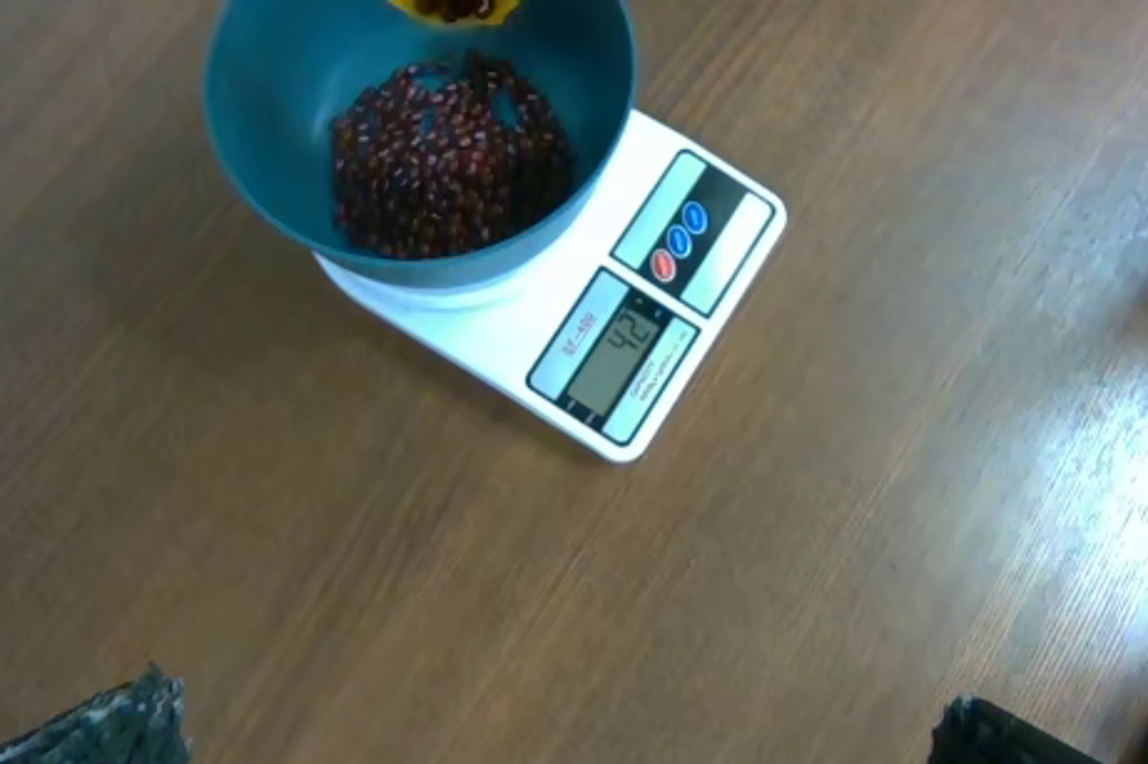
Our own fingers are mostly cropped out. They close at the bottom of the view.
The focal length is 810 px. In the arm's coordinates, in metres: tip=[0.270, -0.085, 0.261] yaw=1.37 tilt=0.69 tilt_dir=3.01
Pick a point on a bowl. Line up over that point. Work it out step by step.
Bowl: at (262, 125)
Going straight down, the gripper lands at: (598, 666)
Offset right in the picture: about -0.141 m
Offset up in the picture: about 0.220 m
Picture right, in the arm's axes = (cos(yaw), sin(yaw)) = (cos(1.37), sin(1.37)) = (0.199, 0.980)
Picture up, in the arm's axes = (-sin(yaw), cos(yaw)) = (-0.980, 0.199)
Move = offset right * picture right + offset up * picture up = -0.141 * (0.199, 0.980) + 0.220 * (-0.980, 0.199) = (-0.244, -0.094) m
Target = tip + move = (0.270, -0.085) + (-0.244, -0.094) = (0.026, -0.179) m
Length of the move = sqrt((-0.244)^2 + (-0.094)^2) = 0.261 m
Already lined up (within 0.02 m)? 0.261 >= 0.02, so no
